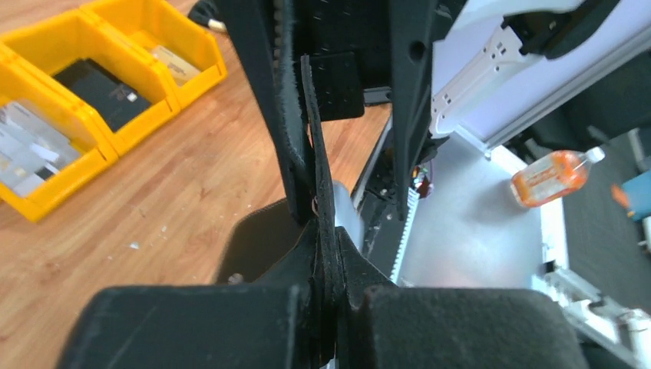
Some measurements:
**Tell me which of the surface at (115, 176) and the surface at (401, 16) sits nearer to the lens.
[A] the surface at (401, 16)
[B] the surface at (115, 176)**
[A] the surface at (401, 16)

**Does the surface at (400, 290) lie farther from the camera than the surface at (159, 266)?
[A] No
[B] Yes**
[A] No

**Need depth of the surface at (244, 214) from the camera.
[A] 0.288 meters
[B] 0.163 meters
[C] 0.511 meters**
[C] 0.511 meters

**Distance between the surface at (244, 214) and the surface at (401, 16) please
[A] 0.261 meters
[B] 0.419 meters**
[B] 0.419 meters

